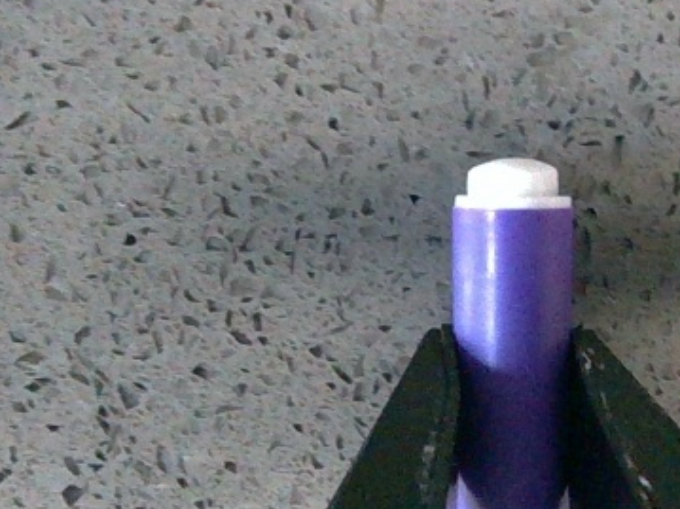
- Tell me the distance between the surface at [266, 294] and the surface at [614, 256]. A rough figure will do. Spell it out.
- fifty-one millimetres
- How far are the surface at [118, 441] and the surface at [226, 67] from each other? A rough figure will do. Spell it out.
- fifty-nine millimetres
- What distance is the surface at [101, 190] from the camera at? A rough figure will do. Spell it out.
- one hundred eighteen millimetres
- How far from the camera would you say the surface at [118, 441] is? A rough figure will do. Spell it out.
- one hundred twenty-one millimetres
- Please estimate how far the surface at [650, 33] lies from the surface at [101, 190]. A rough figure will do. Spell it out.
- eighty-four millimetres
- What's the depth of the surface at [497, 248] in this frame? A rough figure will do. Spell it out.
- ninety millimetres
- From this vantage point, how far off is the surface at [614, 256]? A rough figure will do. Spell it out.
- one hundred five millimetres
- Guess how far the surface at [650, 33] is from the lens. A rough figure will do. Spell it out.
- one hundred two millimetres
